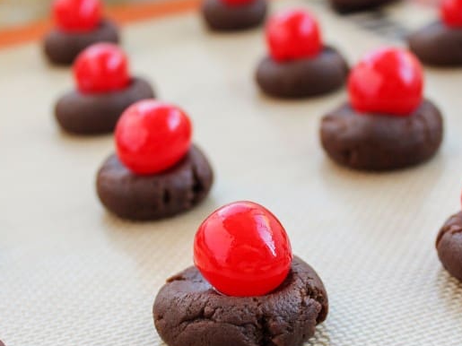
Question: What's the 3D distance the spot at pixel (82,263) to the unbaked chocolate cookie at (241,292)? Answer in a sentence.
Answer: The estimated distance from the unbaked chocolate cookie at (241,292) to the spot at pixel (82,263) is 59 millimetres.

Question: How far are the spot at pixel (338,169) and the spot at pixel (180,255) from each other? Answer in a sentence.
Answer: In the real scene, the spot at pixel (338,169) and the spot at pixel (180,255) are separated by 57 millimetres, point to point.

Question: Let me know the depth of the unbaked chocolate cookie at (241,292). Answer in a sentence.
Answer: The range from the camera to the unbaked chocolate cookie at (241,292) is 294 millimetres.

